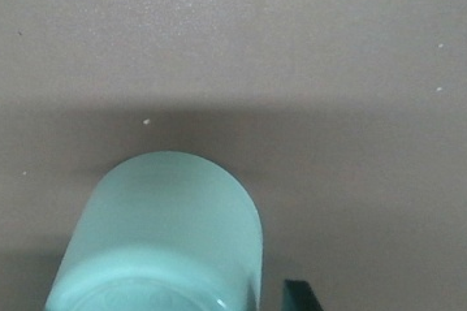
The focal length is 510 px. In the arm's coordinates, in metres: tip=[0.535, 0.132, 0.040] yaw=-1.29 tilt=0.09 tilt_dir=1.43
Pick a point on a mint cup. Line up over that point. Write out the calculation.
Mint cup: at (152, 303)
Going straight down, the gripper lands at: (140, 293)
Offset right in the picture ≈ 0.009 m
Offset up in the picture ≈ 0.015 m
Picture right, in the arm's axes = (cos(yaw), sin(yaw)) = (cos(-1.29), sin(-1.29)) = (0.277, -0.961)
Picture up, in the arm's axes = (-sin(yaw), cos(yaw)) = (0.961, 0.277)
Move = offset right × picture right + offset up × picture up = 0.009 × (0.277, -0.961) + 0.015 × (0.961, 0.277) = (0.017, -0.004) m
Target = tip + move = (0.535, 0.132) + (0.017, -0.004) = (0.552, 0.128) m
Length of the move = √(0.017² + (-0.004)²) = 0.017 m
Lined up before moving (within 0.02 m)? 0.017 < 0.02, so yes
